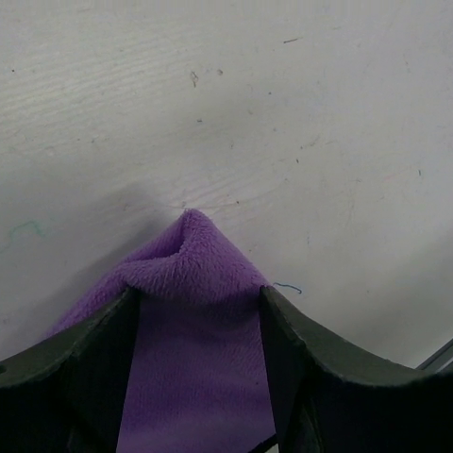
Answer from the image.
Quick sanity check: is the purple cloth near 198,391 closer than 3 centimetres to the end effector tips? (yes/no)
no
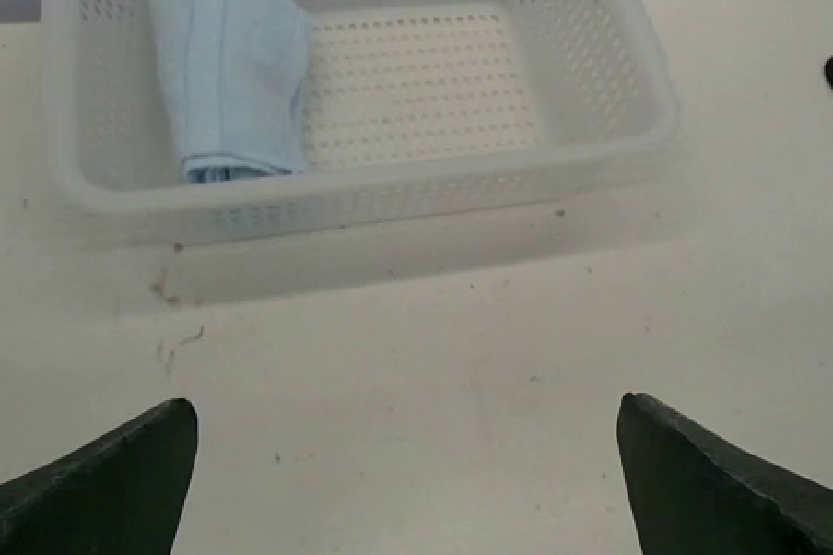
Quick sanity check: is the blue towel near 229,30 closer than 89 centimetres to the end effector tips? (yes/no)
yes
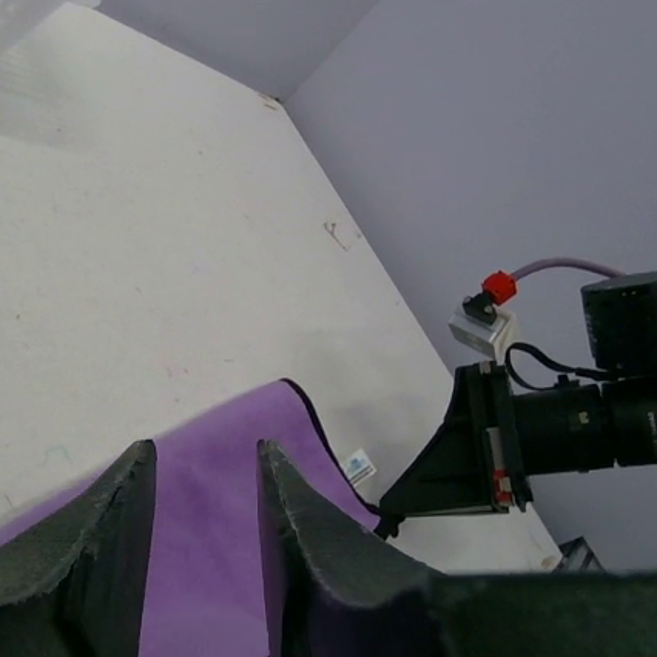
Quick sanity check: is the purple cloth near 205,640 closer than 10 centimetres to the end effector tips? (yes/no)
no
